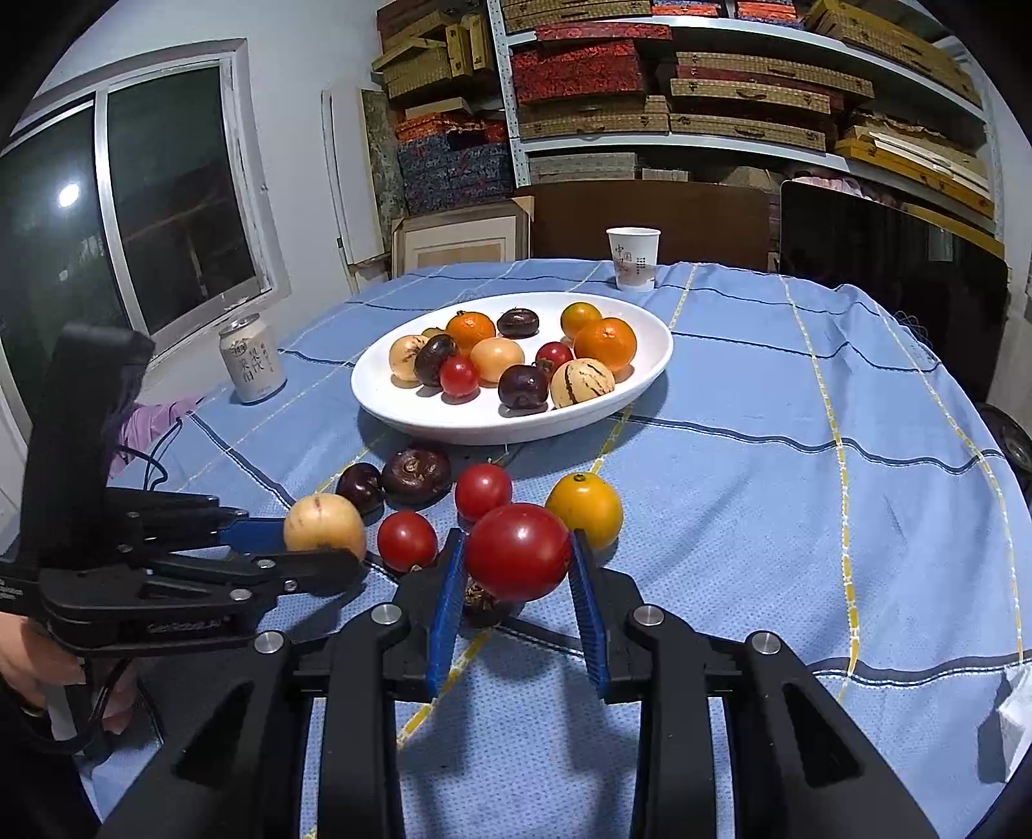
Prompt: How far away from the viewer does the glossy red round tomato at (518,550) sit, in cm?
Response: 11

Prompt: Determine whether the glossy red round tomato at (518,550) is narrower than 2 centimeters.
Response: No.

